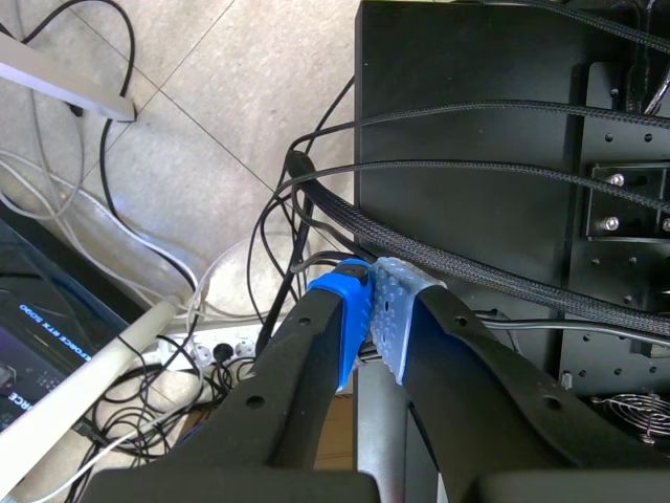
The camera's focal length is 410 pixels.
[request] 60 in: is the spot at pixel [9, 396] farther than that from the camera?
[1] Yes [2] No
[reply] 2
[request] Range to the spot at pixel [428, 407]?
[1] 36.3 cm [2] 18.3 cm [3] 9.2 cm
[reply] 3
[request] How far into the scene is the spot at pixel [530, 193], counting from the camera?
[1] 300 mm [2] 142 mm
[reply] 1
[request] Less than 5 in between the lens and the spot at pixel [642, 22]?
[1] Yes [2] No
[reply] 2
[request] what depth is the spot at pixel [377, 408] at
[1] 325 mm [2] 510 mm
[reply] 1
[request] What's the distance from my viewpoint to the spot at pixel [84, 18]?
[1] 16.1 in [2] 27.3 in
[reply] 2
